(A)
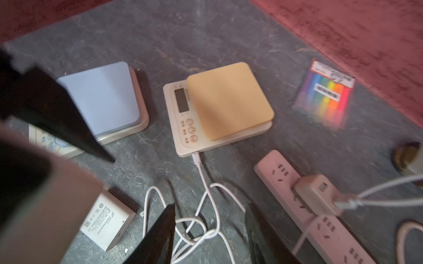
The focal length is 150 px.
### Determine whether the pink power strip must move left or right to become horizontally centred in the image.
Left

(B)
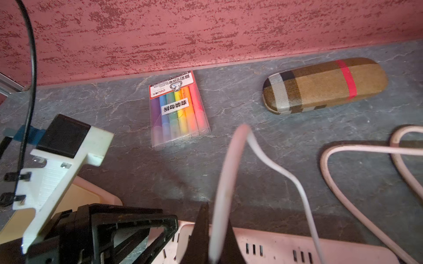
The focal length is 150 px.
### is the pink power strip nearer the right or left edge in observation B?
Right

